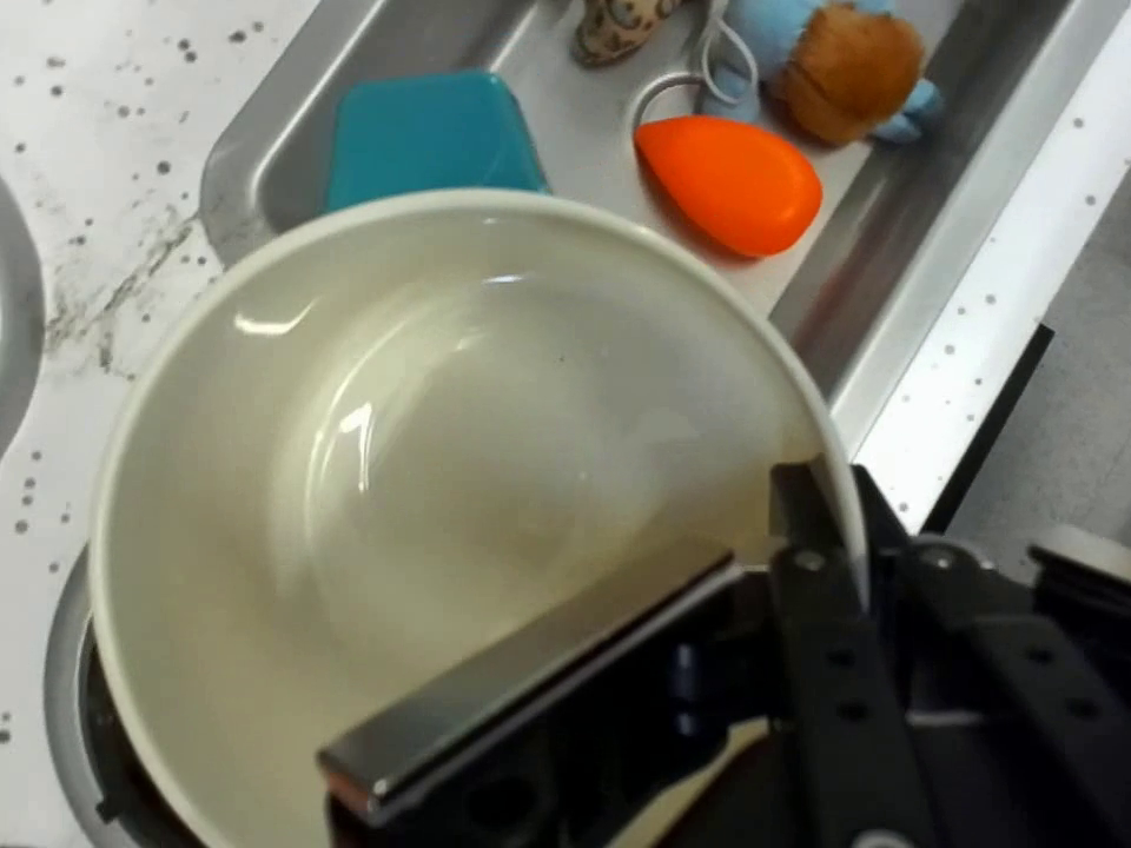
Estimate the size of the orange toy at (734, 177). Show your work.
Actual size ~ 6.4 cm
Opposite edges: (659, 121), (804, 230)
Size in the image = sqrt((804 - 659)**2 + (230 - 121)**2) = 181 px
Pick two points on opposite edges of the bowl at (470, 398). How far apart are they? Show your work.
Actual size ~ 11.6 cm
Opposite edges: (99, 648), (743, 303)
Size in the image = sqrt((743 - 99)**2 + (648 - 303)**2) = 731 px
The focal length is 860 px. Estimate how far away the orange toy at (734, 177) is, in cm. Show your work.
Distance = focal length * actual size / size in the image = 860 * 6.4 / 181 = 30.4 cm
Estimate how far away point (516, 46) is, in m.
0.31
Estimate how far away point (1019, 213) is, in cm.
24.9
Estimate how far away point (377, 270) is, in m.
0.15
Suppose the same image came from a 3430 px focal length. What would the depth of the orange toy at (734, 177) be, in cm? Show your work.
Distance = focal length * actual size / size in the image = 3430 * 6.4 / 181 = 121.3 cm
